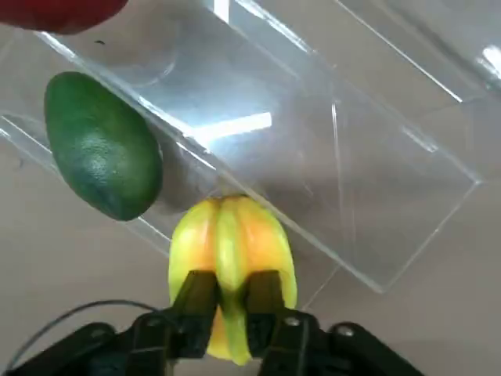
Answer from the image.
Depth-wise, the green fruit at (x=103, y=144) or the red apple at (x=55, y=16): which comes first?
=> red apple
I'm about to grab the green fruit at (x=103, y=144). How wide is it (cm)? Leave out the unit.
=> 5.6
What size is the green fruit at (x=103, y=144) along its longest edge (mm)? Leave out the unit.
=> 80
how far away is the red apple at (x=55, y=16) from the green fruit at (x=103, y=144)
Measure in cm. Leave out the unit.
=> 6.6
